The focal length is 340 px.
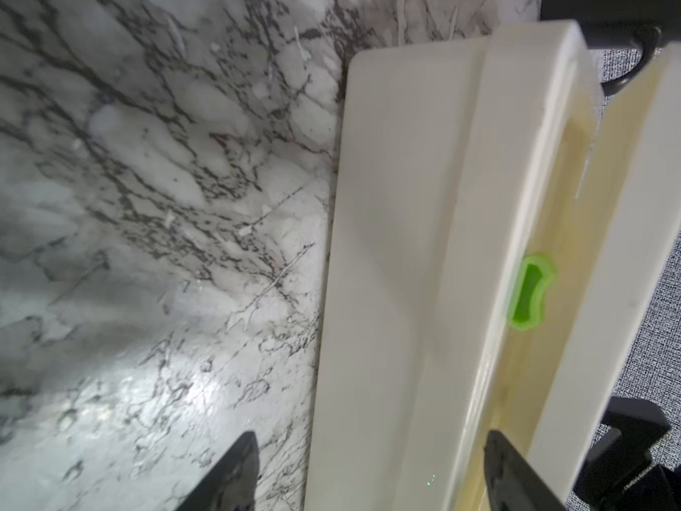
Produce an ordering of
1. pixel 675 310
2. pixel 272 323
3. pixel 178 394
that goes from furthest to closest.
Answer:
pixel 675 310 > pixel 272 323 > pixel 178 394

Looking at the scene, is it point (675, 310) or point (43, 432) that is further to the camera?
point (675, 310)

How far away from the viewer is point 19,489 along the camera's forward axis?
0.09m

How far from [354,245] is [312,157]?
0.04 m

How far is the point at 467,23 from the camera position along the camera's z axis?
0.583 ft

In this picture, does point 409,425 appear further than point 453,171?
Yes

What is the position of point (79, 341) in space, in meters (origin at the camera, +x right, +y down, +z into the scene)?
(-0.065, 0.020, 0.090)

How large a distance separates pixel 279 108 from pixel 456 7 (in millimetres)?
120

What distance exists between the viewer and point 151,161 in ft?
0.30

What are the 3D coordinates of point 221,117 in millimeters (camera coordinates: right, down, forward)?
(-34, -37, 99)

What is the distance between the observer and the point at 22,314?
0.264ft

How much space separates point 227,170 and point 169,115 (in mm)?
20

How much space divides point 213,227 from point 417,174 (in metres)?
0.07

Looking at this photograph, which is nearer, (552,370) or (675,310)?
(552,370)

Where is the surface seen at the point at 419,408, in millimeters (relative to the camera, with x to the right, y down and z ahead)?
(28, 50, 116)

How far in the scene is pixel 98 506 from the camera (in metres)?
0.10

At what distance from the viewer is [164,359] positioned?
0.352 feet

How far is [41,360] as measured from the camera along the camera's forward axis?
85 mm

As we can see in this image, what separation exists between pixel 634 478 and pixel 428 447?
14.5 centimetres

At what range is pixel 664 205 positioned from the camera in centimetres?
7.6

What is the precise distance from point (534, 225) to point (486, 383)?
0.05 meters

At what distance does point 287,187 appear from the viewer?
0.403 ft

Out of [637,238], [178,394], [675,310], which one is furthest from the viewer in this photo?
[675,310]
